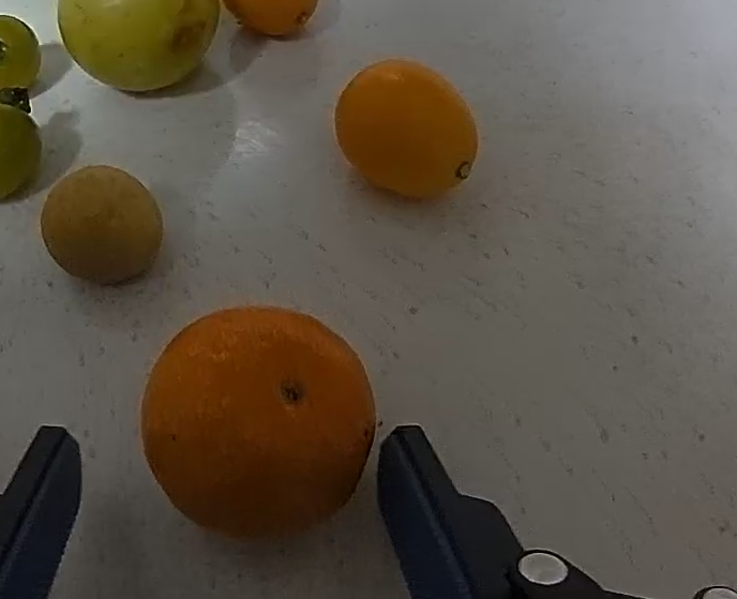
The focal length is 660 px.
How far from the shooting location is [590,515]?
0.429 ft

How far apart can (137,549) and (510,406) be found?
0.276 ft

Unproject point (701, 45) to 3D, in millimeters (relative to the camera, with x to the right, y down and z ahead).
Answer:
(139, -96, 228)

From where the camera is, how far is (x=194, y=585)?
118 millimetres

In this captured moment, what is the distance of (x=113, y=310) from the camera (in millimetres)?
151

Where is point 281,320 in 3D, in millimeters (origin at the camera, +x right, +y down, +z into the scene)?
(-15, 4, 113)

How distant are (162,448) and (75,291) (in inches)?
2.64

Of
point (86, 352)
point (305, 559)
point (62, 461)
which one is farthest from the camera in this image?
point (86, 352)

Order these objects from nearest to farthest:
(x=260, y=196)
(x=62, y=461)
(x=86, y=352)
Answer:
(x=62, y=461) → (x=86, y=352) → (x=260, y=196)

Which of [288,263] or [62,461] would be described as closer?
[62,461]

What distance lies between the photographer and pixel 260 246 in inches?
6.42

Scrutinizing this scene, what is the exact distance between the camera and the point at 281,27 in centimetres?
20.2

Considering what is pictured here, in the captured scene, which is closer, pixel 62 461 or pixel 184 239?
pixel 62 461

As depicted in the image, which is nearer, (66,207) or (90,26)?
(66,207)

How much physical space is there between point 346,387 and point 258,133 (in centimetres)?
10.1

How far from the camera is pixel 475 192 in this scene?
0.177m

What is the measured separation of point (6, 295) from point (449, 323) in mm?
111

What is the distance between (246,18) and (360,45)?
39 mm

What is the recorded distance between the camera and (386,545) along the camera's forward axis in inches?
4.94

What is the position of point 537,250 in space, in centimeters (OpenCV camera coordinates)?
(4.4, -1.2, 16.8)

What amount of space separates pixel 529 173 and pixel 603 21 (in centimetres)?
9.7

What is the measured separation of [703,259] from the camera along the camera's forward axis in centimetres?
16.9

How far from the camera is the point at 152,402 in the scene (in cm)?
10.7
